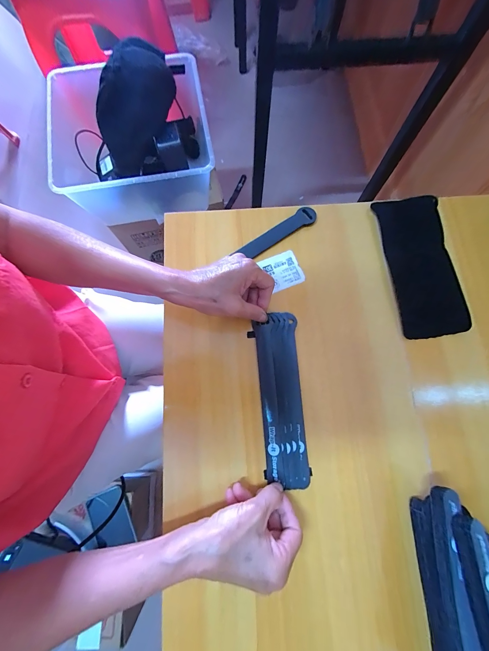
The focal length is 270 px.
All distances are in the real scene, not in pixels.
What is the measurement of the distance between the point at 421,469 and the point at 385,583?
0.118m

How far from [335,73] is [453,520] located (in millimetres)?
1109

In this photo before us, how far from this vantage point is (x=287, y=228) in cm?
36.5

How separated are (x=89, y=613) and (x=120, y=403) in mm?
231

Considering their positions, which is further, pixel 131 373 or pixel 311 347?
pixel 131 373

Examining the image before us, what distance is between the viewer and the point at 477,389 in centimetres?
31.7

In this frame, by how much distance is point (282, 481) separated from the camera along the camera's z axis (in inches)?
11.49

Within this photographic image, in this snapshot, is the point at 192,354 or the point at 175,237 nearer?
the point at 192,354

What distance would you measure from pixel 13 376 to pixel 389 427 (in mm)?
366

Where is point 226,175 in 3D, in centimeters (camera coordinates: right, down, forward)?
(-7.0, -58.4, 103.5)

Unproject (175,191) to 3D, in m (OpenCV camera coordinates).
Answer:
(-0.152, -0.298, 0.588)

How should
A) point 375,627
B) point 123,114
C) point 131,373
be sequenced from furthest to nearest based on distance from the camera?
point 123,114
point 131,373
point 375,627

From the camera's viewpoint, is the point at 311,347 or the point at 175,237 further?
the point at 175,237

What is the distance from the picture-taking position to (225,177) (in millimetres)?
1040

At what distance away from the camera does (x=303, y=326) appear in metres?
0.336

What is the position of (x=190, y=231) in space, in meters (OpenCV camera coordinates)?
(-0.075, -0.131, 0.369)

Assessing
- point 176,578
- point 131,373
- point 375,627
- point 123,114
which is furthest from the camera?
point 123,114

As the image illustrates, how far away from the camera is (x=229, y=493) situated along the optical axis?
0.920 feet

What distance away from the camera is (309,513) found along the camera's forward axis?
0.286m

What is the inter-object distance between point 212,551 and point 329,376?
20.4cm

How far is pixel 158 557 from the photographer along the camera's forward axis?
224 millimetres

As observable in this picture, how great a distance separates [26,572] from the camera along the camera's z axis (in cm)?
23.9

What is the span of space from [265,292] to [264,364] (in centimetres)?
8.6
